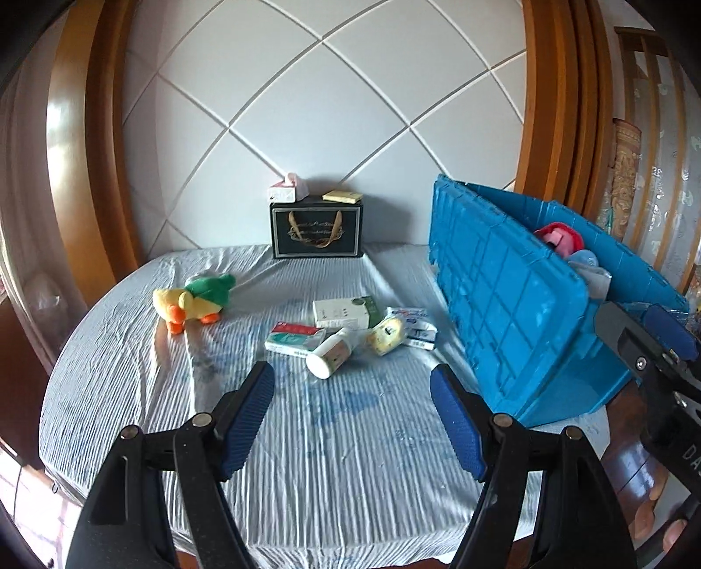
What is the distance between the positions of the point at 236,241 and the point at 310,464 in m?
0.825

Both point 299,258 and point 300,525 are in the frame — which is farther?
point 299,258

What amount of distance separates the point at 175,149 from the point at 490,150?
1138 mm

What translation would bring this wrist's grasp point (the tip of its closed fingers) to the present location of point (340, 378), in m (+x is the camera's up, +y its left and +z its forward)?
(-0.113, 0.016, 0.340)

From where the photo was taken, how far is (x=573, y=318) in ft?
0.596

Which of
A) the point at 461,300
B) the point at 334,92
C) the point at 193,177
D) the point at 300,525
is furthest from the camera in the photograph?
the point at 193,177

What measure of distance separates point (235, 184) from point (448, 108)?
0.783 m

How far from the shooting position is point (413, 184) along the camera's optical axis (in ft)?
2.842

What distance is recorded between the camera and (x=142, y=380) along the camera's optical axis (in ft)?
1.335

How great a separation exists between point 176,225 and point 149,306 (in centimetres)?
40.2

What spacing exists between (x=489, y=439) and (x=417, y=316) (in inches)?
19.97

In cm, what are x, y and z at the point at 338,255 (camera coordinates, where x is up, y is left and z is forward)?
(13.1, 3.8, 85.2)

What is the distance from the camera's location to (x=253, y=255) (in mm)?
858

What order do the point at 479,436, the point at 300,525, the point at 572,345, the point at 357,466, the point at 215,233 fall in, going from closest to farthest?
the point at 479,436
the point at 572,345
the point at 300,525
the point at 357,466
the point at 215,233

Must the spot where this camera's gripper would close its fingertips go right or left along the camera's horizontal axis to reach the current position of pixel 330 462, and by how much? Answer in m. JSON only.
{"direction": "left", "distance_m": 0.028}

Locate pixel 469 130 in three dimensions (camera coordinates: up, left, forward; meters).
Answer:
(0.588, -0.426, 0.753)

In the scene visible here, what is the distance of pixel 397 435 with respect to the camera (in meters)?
0.376

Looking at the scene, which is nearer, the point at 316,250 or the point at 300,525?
the point at 300,525

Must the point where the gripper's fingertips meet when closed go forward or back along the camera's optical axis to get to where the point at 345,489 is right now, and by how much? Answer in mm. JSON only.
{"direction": "forward", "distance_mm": 172}

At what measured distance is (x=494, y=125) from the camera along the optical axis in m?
0.736

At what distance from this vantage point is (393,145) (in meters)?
0.786

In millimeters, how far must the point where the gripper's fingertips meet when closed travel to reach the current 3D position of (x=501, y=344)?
267

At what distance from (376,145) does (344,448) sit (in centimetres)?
84.7

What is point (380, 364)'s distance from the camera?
502 millimetres

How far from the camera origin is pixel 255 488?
0.289 metres

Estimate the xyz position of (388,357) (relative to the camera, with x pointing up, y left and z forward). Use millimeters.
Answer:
(-121, -76, 519)

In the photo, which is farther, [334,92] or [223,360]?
[334,92]
